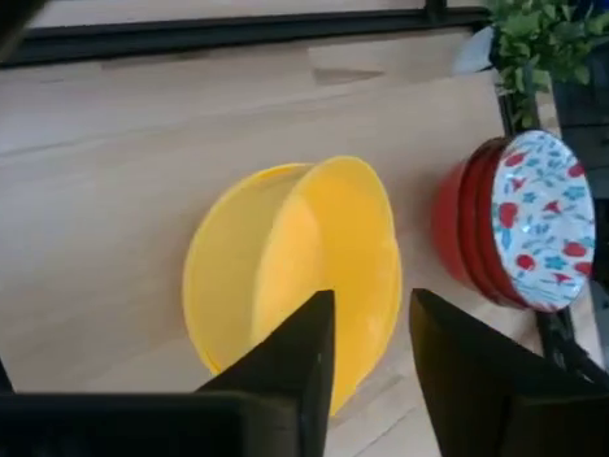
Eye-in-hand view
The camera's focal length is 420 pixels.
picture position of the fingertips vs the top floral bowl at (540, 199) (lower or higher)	lower
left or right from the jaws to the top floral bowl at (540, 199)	right
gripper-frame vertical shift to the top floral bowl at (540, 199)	26 millimeters down
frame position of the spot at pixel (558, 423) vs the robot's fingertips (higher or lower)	lower
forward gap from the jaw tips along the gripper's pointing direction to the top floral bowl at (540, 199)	216 millimeters
